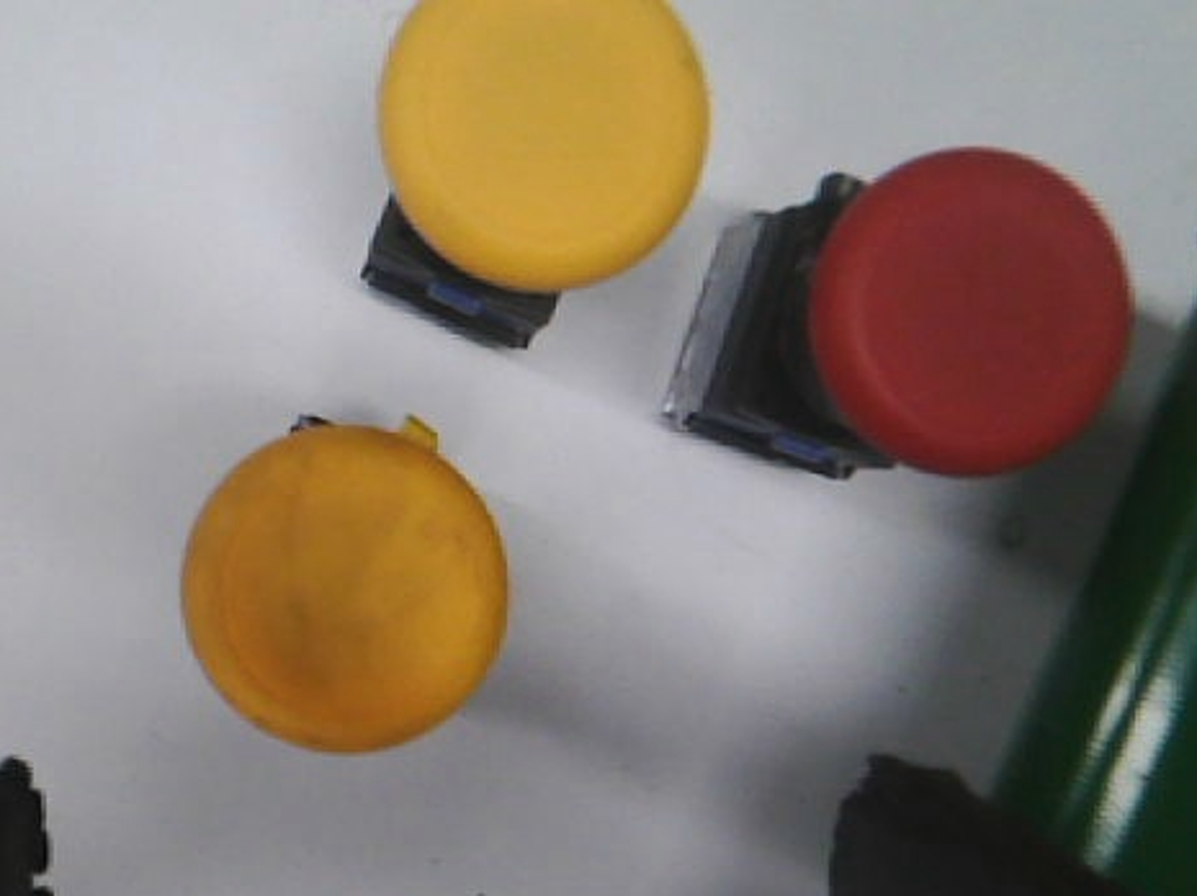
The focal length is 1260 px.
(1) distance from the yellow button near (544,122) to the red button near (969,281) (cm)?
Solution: Approx. 5.3 centimeters
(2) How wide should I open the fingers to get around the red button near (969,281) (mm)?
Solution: Approx. 37 millimeters
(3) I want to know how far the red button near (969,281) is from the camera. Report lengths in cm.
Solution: Approx. 14.9 centimeters
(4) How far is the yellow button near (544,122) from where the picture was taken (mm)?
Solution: Approx. 144 millimeters
